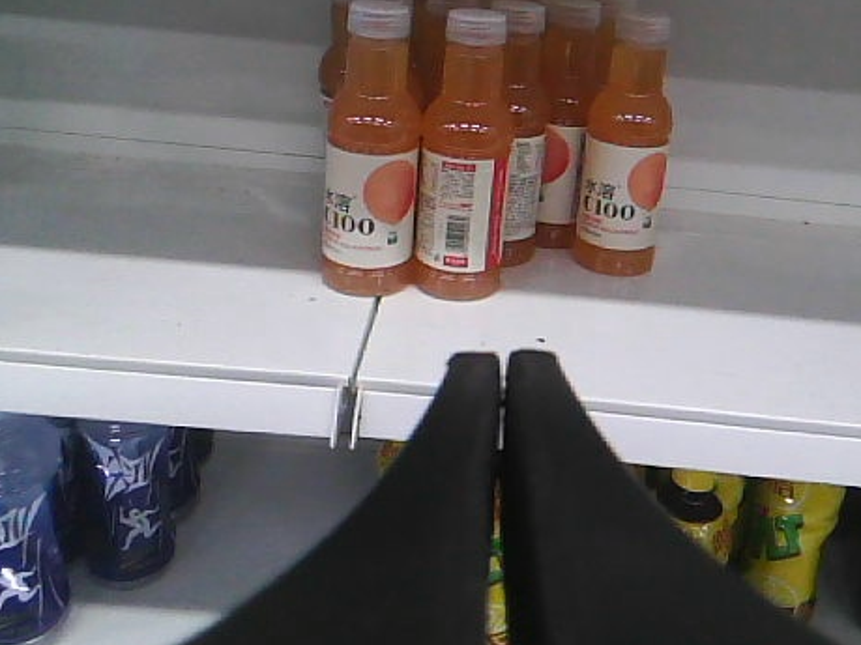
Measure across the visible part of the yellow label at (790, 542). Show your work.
Actual size ≈ 6.0 cm
Opposite edges: (747, 531), (821, 551)
Size in the image = √((821 − 747)² + (551 − 531)²) = 77 px
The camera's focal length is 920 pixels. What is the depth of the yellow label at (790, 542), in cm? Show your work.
Distance from the camera = focal length × actual size / size in the image = 920 × 6.0 / 77 = 71.7 cm
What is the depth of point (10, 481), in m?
0.650
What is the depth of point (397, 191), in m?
0.622
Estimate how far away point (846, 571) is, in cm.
84.0
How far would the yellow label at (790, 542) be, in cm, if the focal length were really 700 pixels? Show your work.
Distance from the camera = focal length × actual size / size in the image = 700 × 6.0 / 77 = 54.5 cm
